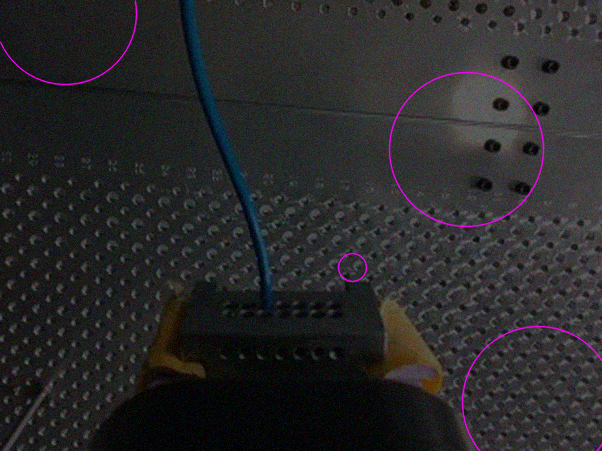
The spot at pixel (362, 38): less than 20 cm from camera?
No.
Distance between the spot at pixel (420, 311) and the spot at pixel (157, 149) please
25.1 cm.
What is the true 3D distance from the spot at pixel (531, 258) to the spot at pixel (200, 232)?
26.9 cm.
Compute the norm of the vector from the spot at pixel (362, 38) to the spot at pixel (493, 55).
9.6 cm.
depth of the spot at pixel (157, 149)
42.8 cm.
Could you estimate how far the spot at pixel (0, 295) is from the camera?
45.7 cm.
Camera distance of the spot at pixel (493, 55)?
42.2 cm.
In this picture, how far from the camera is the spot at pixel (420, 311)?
47.7 cm.
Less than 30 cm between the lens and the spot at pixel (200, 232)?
No.
